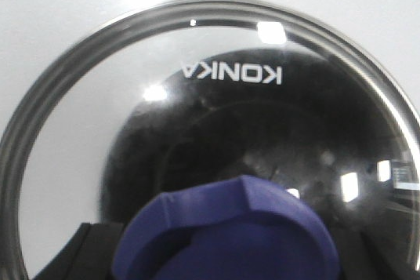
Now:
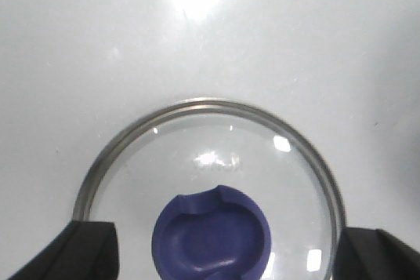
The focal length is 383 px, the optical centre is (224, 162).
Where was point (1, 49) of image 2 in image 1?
out of view
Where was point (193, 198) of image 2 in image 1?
moved
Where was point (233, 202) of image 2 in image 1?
moved
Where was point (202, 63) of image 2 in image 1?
out of view
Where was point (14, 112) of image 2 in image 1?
out of view
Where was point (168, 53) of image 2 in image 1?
out of view
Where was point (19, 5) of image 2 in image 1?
out of view
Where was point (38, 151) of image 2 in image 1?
out of view
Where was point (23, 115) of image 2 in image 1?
out of view
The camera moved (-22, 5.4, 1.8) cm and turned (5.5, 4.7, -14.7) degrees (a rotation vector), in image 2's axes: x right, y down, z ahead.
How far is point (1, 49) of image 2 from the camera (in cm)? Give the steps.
Match in image 1: out of view, so can't triangulate
Estimated depth: about 25.9 cm
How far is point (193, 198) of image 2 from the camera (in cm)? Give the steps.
Match in image 1: it moved, so can't triangulate
Estimated depth: about 20.1 cm
